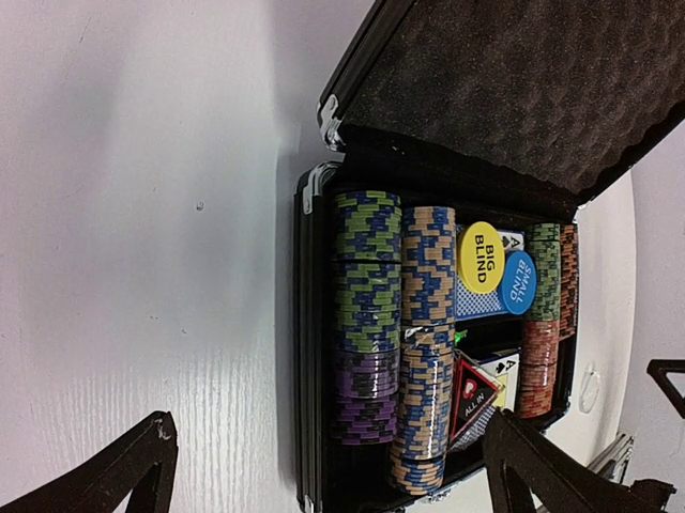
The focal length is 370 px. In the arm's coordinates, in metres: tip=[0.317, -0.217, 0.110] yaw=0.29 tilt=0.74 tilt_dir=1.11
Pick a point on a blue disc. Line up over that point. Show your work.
Blue disc: at (517, 288)
Going straight down, the gripper lands at: (226, 361)
Offset right in the image ≈ 0.205 m
Offset up in the image ≈ 0.037 m
Image right, in the arm's axes = (cos(yaw), sin(yaw)) = (cos(0.29), sin(0.29)) = (0.958, 0.286)
Image up, in the arm's axes = (-sin(yaw), cos(yaw)) = (-0.286, 0.958)
Move = offset right × image right + offset up × image up = 0.205 × (0.958, 0.286) + 0.037 × (-0.286, 0.958) = (0.186, 0.094) m
New position = tip + move = (0.317, -0.217) + (0.186, 0.094) = (0.503, -0.123) m
Length of the move = √(0.186² + 0.094²) = 0.208 m
Already lined up (within 0.02 m)? 0.208 ≥ 0.02, so no
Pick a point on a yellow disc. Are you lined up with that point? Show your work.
Yellow disc: at (482, 250)
Going straight down, the gripper lands at: (226, 361)
Offset right in the image ≈ 0.160 m
Offset up in the image ≈ 0.064 m
Image right, in the arm's axes = (cos(yaw), sin(yaw)) = (cos(0.29), sin(0.29)) = (0.958, 0.286)
Image up, in the arm's axes = (-sin(yaw), cos(yaw)) = (-0.286, 0.958)
Move = offset right × image right + offset up × image up = 0.160 × (0.958, 0.286) + 0.064 × (-0.286, 0.958) = (0.135, 0.107) m
New position = tip + move = (0.317, -0.217) + (0.135, 0.107) = (0.452, -0.110) m
Length of the move = √(0.135² + 0.107²) = 0.172 m
Lined up (within 0.02 m)? 0.172 ≥ 0.02, so no
